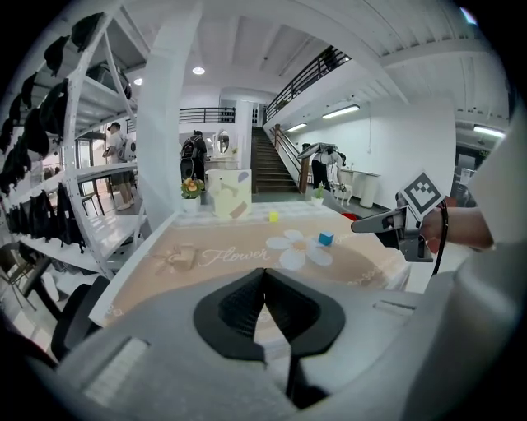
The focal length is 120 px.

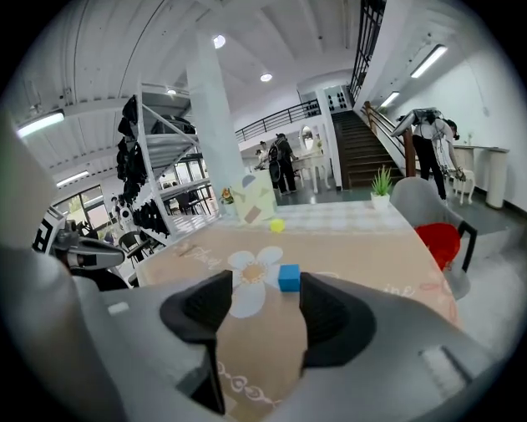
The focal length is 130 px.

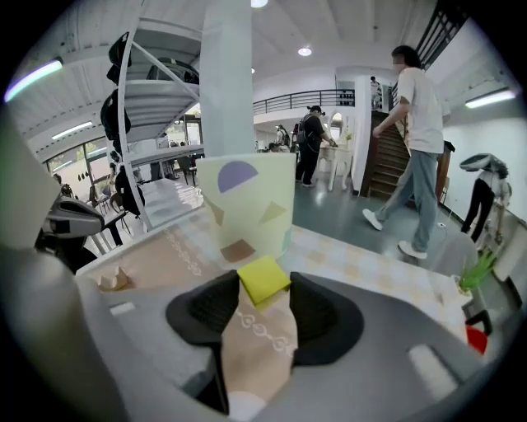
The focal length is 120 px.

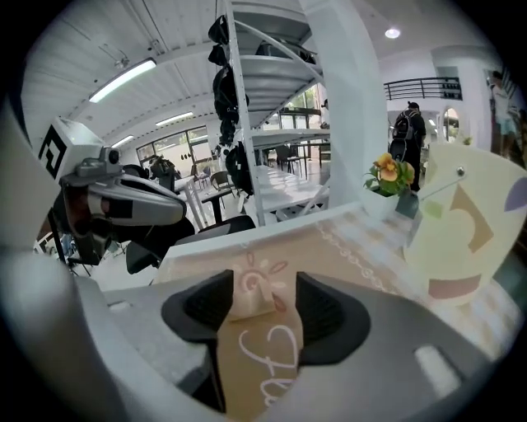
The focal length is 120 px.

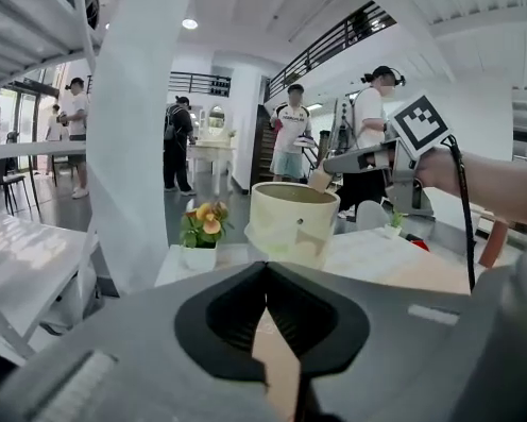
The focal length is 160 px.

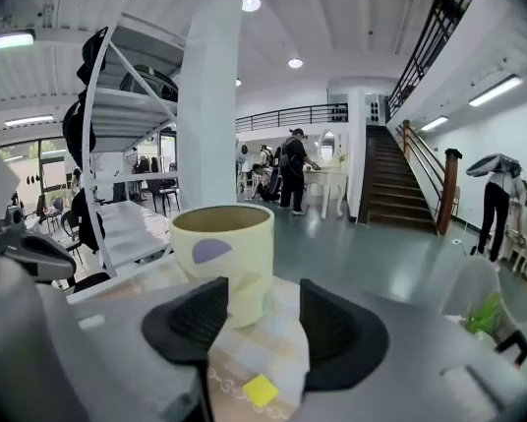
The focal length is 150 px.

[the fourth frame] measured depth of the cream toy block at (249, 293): 0.15 metres
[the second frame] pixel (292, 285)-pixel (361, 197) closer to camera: pixel (292, 285)
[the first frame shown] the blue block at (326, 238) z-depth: 0.33 metres
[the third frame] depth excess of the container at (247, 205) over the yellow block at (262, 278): 0.07 metres
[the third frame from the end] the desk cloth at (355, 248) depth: 0.19 metres
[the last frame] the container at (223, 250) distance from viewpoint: 0.17 metres
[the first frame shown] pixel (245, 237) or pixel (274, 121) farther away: pixel (274, 121)
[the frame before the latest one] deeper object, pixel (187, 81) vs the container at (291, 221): pixel (187, 81)
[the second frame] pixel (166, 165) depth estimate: 1.47 metres
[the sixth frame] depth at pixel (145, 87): 0.49 metres
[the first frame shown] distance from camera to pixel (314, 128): 3.81 metres
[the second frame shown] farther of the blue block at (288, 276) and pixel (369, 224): pixel (369, 224)
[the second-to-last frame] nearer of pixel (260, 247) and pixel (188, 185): pixel (260, 247)
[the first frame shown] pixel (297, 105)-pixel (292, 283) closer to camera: pixel (292, 283)
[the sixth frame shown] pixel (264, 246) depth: 0.21 metres
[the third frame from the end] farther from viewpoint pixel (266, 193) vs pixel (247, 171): pixel (266, 193)
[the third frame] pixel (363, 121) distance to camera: 1.49 metres
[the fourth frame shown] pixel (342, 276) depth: 0.15 metres
